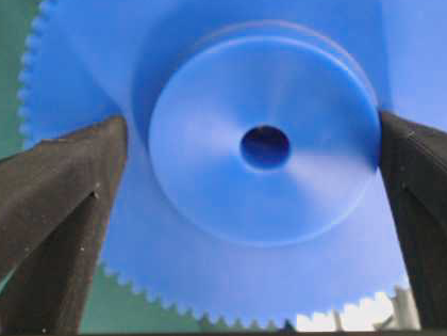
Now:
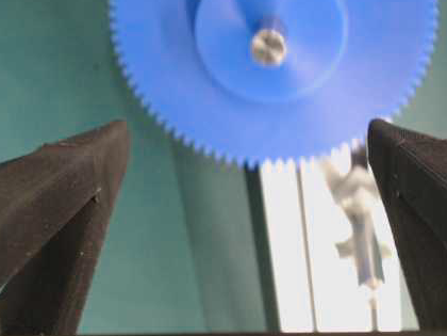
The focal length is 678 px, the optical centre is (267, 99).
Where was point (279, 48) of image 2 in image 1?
moved
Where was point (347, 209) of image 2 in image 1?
hidden
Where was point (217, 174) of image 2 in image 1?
hidden
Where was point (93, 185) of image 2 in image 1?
on the gripper
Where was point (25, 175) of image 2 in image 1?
on the gripper
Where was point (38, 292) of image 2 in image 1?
on the gripper
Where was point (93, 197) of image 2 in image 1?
on the gripper
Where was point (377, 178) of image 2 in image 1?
on the gripper
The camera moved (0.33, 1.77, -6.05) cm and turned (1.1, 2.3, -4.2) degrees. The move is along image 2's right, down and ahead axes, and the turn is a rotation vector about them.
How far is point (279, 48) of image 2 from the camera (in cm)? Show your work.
Same point in image 1: it moved, so can't triangulate
Depth ≈ 23.4 cm
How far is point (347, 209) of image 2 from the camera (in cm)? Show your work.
Same point in image 1: hidden, so can't triangulate
Depth ≈ 30.5 cm
